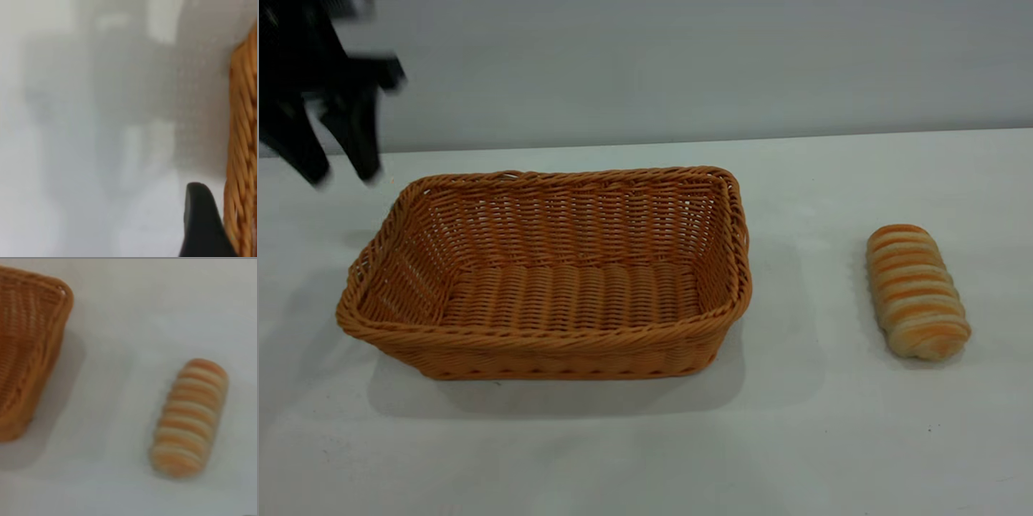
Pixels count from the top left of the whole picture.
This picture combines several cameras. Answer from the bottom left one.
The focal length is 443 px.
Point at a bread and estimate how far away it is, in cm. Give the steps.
Position in the image: (190, 416)
Endpoints: (172, 477), (207, 360)
Size in pixels = sqrt((207 - 172)**2 + (477 - 360)**2) = 122 px
Real size ~ 14.1 cm
Depth = focal length * real size / size in pixels = 443 * 14.1 / 122 = 51.2 cm
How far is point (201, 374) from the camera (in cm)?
49.4
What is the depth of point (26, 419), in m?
0.477
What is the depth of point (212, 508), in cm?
46.3
